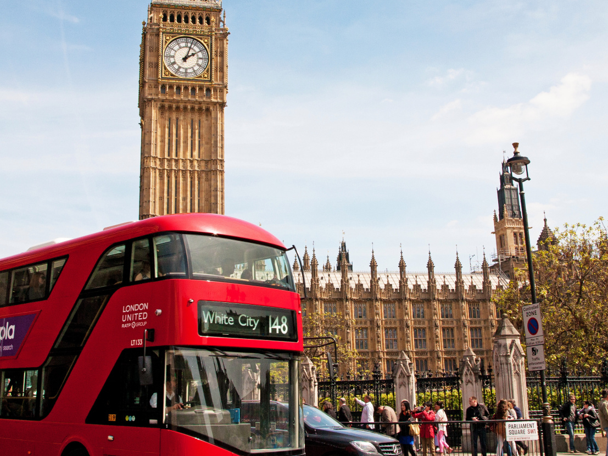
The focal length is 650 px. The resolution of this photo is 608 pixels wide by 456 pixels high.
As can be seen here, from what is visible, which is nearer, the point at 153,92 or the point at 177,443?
the point at 177,443

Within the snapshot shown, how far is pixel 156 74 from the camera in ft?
203

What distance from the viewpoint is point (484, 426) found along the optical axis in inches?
618

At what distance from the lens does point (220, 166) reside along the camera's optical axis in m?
62.7

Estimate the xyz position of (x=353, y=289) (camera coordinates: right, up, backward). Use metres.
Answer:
(5.20, -6.50, -70.57)

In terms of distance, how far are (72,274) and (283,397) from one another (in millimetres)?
3775

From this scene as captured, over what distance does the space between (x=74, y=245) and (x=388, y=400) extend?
683 inches

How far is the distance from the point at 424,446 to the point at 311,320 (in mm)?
30944

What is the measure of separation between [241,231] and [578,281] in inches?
944

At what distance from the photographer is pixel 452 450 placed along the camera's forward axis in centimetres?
1716

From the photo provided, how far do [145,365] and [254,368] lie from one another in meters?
1.52

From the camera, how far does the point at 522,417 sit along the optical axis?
58.1ft

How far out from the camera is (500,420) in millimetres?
14586

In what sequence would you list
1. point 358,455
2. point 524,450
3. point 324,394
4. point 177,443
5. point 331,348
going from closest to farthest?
point 177,443 < point 358,455 < point 524,450 < point 324,394 < point 331,348

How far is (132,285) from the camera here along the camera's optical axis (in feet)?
29.1

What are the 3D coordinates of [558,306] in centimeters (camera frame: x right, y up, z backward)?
(1088, -336, -2886)

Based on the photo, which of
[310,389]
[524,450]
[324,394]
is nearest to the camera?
[524,450]

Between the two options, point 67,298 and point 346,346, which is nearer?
point 67,298

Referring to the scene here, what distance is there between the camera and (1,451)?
1058 cm

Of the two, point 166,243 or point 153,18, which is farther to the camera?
point 153,18

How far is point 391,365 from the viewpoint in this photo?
229 feet

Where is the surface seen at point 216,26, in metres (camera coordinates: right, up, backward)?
(-8.82, 20.14, -64.44)

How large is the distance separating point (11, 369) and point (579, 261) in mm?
26088
